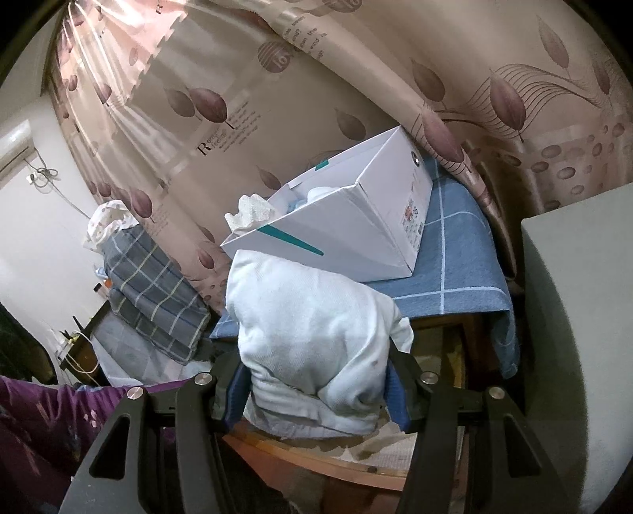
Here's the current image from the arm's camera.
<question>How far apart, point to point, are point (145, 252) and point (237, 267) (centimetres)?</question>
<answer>122.2 cm</answer>
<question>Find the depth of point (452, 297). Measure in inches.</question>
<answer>7.2 in</answer>
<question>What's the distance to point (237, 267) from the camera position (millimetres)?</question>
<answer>99 mm</answer>
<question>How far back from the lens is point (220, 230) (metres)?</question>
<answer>0.735 m</answer>
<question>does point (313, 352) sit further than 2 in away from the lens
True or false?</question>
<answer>true</answer>
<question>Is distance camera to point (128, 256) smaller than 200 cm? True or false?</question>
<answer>true</answer>
